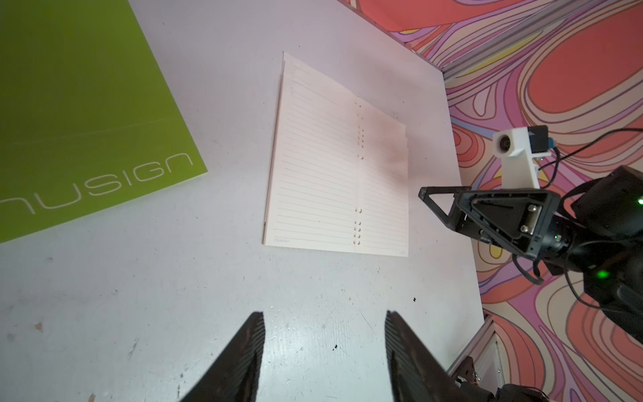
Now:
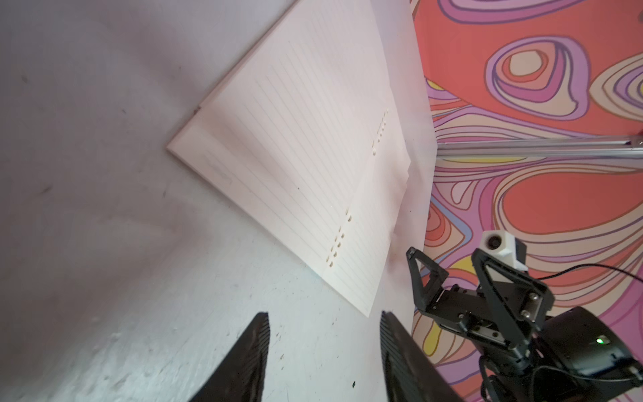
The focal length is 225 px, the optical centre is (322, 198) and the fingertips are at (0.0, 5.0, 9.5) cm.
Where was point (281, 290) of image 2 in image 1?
[334, 269]
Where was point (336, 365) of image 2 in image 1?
[392, 293]
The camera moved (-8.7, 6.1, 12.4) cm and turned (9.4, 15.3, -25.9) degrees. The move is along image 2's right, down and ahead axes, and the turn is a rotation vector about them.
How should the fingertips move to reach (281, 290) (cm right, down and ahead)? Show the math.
Same point in image 1: (334, 269)
Lens distortion: small, but non-square pixels can throw off triangulation
Depth by eye ≈ 16.4 cm
Right of the camera ≈ -3.0 cm
Down from the camera ≈ 6.3 cm
From the fingertips = (right, down, depth) − fingertips = (-3.0, 6.3, 16.4) − (0.0, 5.0, 9.5) = (-3.0, 1.3, 6.9) cm
Between the fingers? no
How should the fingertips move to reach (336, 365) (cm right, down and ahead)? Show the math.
Same point in image 1: (392, 293)
Lens distortion: small, but non-square pixels can throw off triangulation
Depth by eye ≈ 24.3 cm
Right of the camera ≈ 1.4 cm
Down from the camera ≈ 17.0 cm
From the fingertips = (right, down, depth) − fingertips = (1.4, 17.0, 24.3) − (0.0, 5.0, 9.5) = (1.4, 12.0, 14.8) cm
Between the fingers? no
